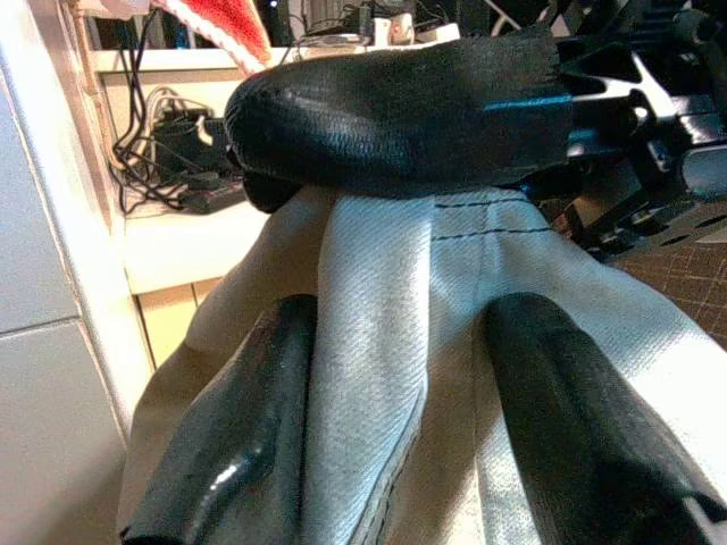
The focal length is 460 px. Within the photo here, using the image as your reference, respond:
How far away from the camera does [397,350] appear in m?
0.079

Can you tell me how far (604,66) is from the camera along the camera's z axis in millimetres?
94

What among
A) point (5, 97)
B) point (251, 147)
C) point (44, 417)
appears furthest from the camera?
point (44, 417)

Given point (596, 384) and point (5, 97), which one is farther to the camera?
point (5, 97)

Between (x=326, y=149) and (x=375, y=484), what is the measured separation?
0.177 feet

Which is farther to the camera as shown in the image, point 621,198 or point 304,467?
point 621,198

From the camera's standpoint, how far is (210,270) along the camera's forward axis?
1.674ft

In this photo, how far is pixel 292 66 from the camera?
80 mm

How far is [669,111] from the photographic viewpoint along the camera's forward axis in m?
0.089

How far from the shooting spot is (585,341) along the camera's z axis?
7.8cm

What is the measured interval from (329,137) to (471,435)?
0.067 m

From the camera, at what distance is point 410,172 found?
0.257 feet

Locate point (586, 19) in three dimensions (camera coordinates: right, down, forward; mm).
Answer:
(49, -57, 103)

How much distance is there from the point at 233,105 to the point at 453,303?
56 millimetres

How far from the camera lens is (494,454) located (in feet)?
0.313

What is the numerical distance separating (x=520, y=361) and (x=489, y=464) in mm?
29

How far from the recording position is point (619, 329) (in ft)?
0.341

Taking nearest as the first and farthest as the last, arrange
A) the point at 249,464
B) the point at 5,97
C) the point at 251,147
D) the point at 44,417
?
1. the point at 249,464
2. the point at 251,147
3. the point at 5,97
4. the point at 44,417

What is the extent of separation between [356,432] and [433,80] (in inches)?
2.38

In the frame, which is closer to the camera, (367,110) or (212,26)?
(367,110)

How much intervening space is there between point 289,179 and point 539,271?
5.8 centimetres

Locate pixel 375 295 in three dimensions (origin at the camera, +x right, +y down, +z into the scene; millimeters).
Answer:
(1, 4, 81)

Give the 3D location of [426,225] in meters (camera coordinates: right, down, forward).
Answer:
(0.011, -0.008, 0.083)
